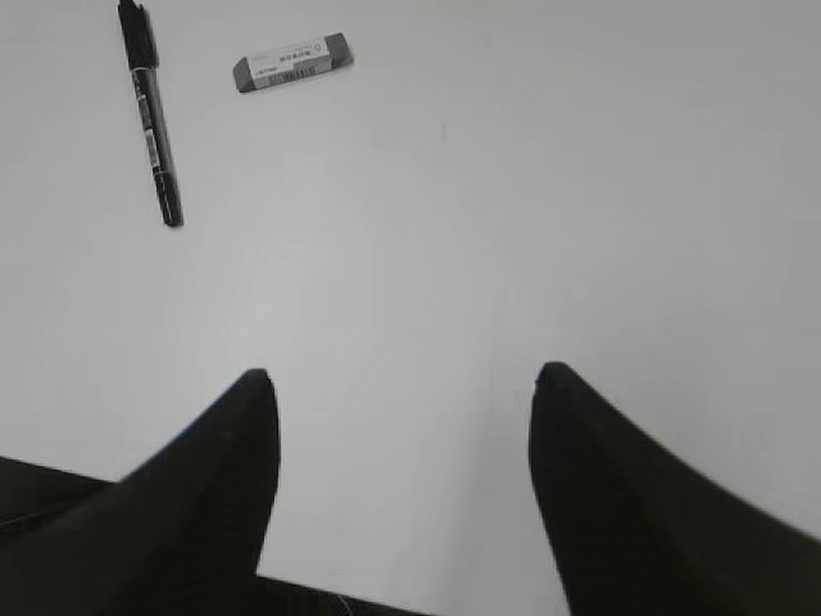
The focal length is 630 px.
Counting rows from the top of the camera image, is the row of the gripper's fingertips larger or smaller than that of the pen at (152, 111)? Larger.
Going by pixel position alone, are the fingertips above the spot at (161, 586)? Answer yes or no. Yes.
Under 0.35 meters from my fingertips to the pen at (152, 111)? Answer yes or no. Yes.
